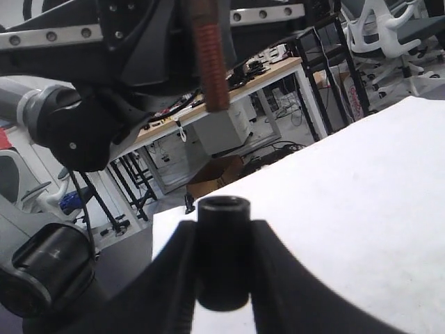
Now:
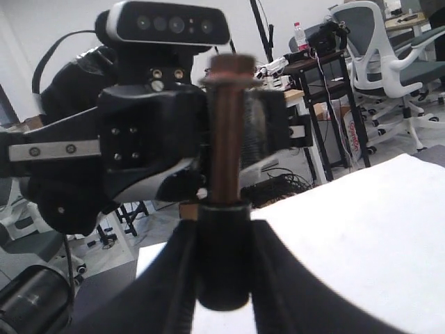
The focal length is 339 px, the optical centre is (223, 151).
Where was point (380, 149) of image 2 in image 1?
hidden
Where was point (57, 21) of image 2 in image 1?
hidden
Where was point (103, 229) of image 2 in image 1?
[115, 218]
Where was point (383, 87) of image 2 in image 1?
[381, 47]
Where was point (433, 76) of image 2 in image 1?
[429, 33]
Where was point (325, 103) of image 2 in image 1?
[323, 71]
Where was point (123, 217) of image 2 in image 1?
[133, 204]
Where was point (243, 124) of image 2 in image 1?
moved
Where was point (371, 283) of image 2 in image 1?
[389, 211]
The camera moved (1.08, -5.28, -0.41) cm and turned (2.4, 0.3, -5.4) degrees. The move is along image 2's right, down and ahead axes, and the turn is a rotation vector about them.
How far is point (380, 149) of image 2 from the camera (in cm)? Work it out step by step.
In image 1: hidden, so can't triangulate
Depth ~ 246.5 cm
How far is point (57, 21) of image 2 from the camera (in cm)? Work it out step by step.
In image 1: hidden, so can't triangulate
Depth ~ 357.4 cm
